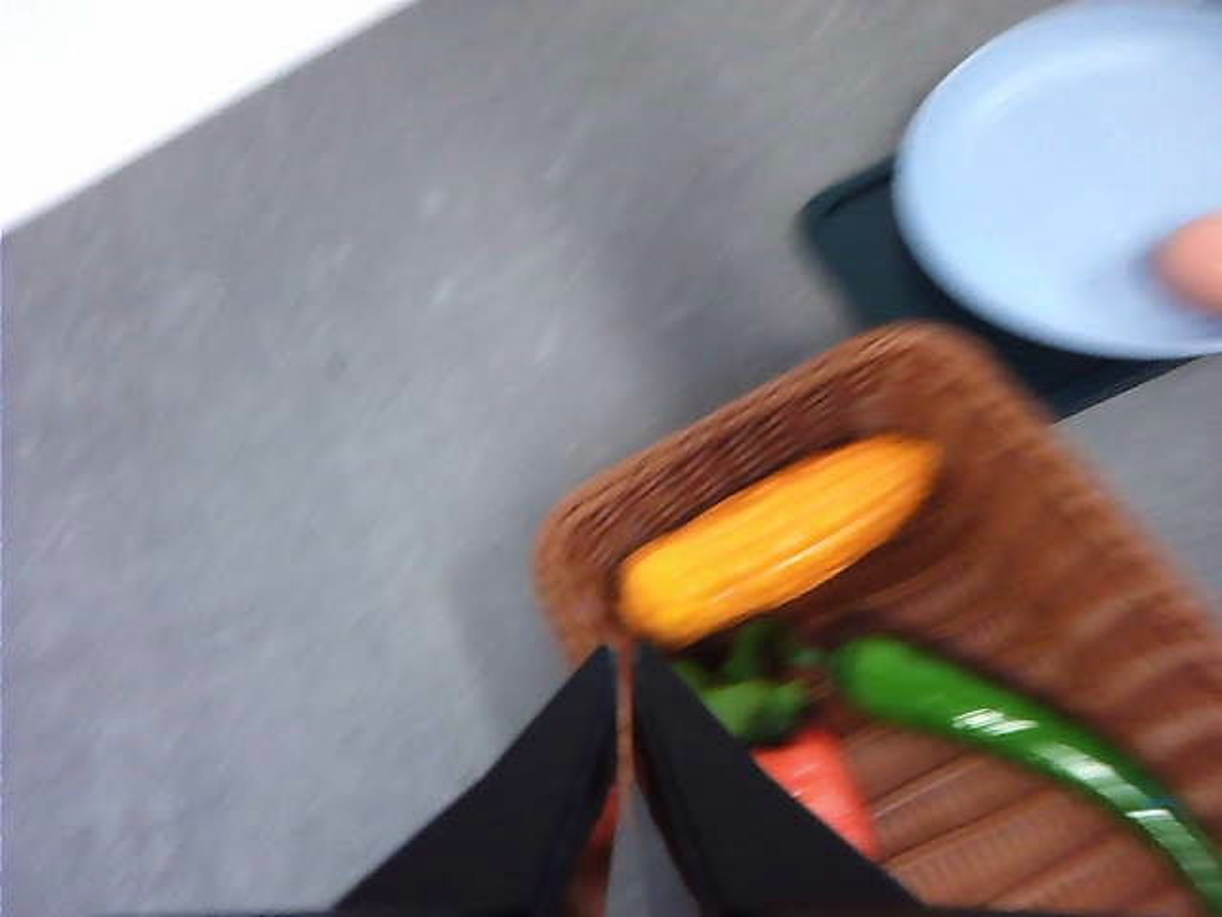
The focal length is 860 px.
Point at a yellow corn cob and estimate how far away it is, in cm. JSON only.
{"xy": [787, 533], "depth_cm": 33.4}
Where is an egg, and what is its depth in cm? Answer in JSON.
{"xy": [1190, 256], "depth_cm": 35.8}
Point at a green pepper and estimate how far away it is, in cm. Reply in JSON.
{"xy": [898, 682], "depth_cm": 31.3}
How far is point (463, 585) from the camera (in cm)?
43.2
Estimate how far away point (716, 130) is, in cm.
50.9
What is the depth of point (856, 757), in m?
0.34
